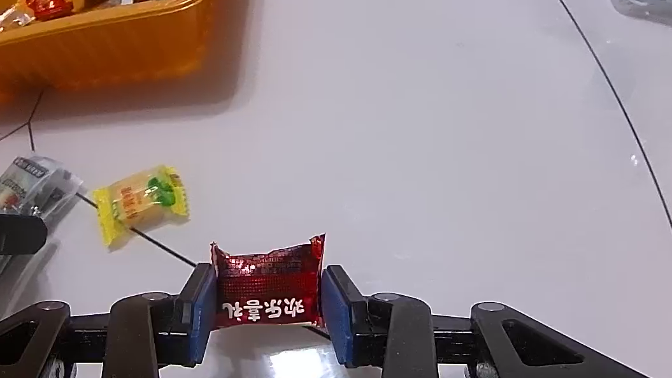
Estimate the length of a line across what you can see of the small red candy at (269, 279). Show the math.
True size ≈ 2.2 cm
Opposite edges: (268, 253), (273, 323)
Apparent size = √((273 - 268)² + (323 - 253)²) = 70 px
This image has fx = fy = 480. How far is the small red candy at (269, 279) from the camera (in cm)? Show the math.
Distance from the camera = focal length · true size / apparent size = 480 · 2.2 / 70 = 15.1 cm
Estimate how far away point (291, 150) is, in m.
0.239
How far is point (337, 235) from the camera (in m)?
0.207
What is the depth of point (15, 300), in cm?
21.4
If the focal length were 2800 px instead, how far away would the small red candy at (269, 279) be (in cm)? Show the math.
Distance from the camera = focal length · true size / apparent size = 2800 · 2.2 / 70 = 88.0 cm
